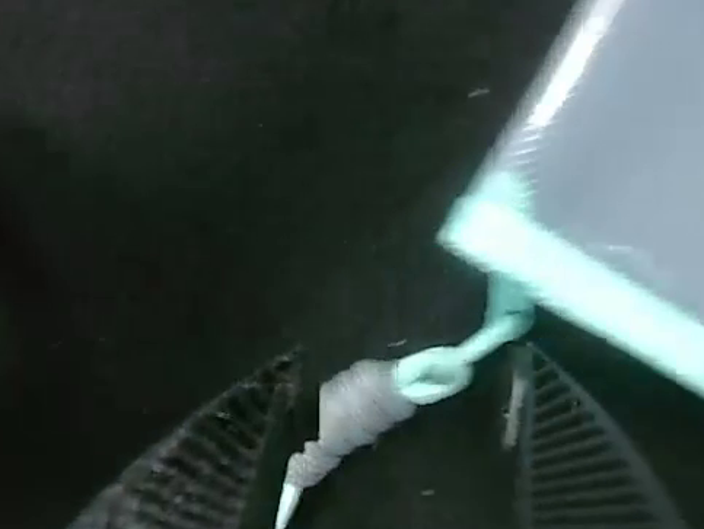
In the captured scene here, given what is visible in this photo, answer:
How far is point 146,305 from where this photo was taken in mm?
170

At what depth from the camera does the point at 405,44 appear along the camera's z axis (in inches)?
6.19

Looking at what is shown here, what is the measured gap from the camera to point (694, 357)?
136 millimetres

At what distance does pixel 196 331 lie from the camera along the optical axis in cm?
16.7

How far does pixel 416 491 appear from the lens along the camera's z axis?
0.513 ft

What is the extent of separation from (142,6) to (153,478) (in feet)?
0.408

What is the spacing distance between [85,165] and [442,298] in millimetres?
98

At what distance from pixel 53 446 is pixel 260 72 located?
0.111 m

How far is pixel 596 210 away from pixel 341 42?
0.071m

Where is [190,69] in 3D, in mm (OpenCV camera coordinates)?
(-40, -49, 167)

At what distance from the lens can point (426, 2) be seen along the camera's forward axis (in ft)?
0.513

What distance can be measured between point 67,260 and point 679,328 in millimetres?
148

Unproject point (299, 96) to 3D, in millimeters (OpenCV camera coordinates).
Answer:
(-13, -41, 162)

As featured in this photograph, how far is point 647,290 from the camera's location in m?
0.146

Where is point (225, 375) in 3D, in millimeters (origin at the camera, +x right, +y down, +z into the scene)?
(-32, 28, 166)

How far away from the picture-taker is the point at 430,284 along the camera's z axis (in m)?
0.156

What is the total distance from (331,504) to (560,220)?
0.087 metres

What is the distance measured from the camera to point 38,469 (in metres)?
0.177
